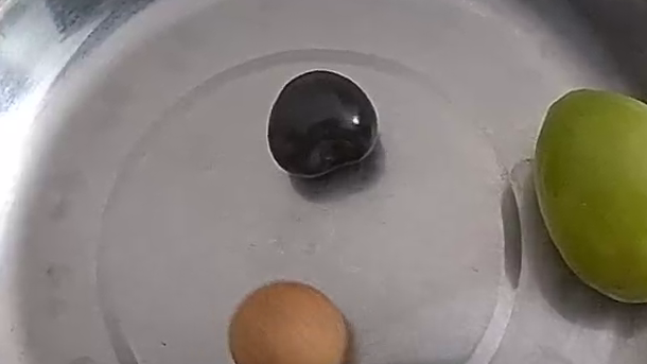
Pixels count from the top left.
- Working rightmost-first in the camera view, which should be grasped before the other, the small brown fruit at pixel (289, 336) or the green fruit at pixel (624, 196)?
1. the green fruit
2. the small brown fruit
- 1
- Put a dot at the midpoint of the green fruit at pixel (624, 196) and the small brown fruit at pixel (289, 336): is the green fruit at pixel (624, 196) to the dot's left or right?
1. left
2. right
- 2
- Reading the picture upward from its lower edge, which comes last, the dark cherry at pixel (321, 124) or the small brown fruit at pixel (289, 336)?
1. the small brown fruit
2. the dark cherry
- 2
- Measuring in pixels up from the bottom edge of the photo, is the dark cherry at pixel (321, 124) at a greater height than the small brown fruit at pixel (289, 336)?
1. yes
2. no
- 1
